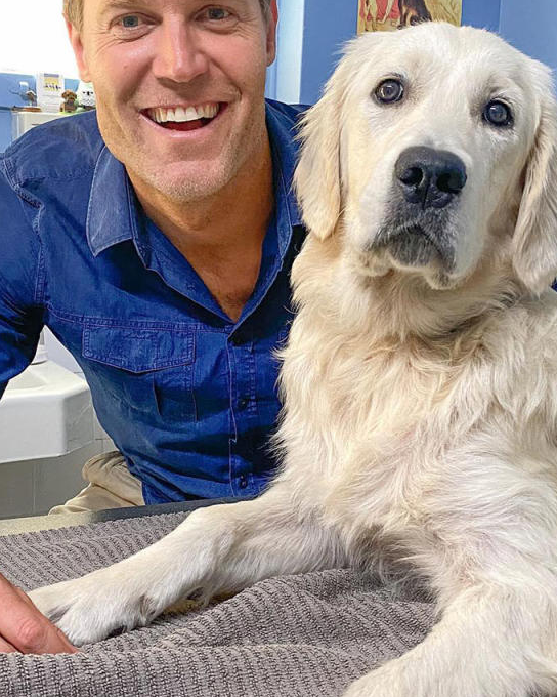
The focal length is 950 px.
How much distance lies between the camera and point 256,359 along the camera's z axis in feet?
4.20

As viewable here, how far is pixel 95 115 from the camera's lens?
1.44 metres

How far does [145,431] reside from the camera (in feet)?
4.44

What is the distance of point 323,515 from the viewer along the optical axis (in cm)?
100

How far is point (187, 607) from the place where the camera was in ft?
3.07

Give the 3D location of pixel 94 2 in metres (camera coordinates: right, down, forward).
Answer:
(-0.23, -0.44, 1.18)

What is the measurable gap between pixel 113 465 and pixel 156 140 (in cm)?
65

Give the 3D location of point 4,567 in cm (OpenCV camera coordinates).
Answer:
(-27, 22, 95)

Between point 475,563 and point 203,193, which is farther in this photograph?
point 203,193

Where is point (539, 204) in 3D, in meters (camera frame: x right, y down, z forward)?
(0.28, -0.16, 1.02)

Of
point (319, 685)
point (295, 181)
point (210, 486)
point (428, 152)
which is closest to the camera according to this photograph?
point (319, 685)

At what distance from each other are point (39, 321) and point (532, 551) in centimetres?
77

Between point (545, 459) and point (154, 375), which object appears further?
point (154, 375)

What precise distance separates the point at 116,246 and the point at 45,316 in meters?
0.15

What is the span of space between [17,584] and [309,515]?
12.1 inches

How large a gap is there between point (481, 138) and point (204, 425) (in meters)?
0.56

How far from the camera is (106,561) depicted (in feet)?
3.20

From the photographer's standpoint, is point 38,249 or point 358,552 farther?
point 38,249

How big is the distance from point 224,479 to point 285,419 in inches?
10.7

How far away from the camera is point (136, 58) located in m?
1.16

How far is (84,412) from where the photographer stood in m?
2.04

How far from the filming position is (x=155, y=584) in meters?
0.88

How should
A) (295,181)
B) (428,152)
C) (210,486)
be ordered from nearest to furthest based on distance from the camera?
(428,152), (295,181), (210,486)
